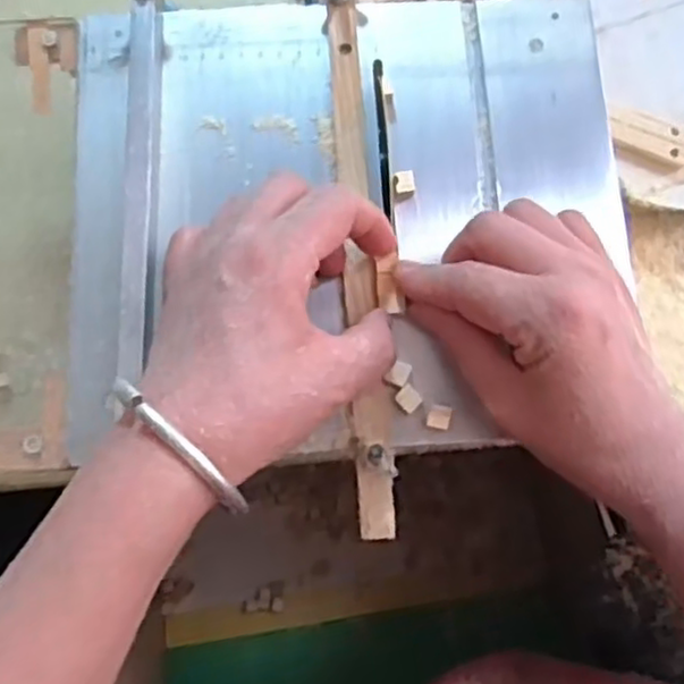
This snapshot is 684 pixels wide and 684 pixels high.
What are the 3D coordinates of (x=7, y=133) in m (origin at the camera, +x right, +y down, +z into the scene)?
(-0.167, -0.105, 0.383)

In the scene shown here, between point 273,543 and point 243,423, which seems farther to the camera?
point 273,543

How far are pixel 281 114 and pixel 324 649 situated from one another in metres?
0.485

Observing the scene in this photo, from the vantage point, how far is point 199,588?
70.9 centimetres

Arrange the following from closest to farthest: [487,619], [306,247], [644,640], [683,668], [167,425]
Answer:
[167,425] < [306,247] < [683,668] < [644,640] < [487,619]

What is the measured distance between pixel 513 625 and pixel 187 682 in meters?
0.281

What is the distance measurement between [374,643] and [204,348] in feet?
1.605

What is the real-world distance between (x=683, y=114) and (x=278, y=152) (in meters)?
0.262

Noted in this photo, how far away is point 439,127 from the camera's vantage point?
0.379 m

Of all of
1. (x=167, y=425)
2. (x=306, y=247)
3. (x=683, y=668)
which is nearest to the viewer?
(x=167, y=425)

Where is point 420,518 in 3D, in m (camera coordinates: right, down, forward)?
(0.072, 0.159, 0.719)

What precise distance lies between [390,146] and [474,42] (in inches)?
2.85

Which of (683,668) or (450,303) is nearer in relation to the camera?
(450,303)

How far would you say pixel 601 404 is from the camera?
0.950ft

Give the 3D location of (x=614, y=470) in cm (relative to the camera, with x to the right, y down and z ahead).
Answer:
(10.3, 4.8, 29.5)

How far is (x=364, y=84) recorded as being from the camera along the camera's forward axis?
15.02 inches

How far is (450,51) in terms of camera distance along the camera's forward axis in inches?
15.19

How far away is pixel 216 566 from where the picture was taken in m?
0.715

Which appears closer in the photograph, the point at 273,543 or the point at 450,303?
the point at 450,303

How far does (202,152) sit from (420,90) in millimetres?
113

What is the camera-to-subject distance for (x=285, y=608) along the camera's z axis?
69.7cm

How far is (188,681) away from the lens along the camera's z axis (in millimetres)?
681

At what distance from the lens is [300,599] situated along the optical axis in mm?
698
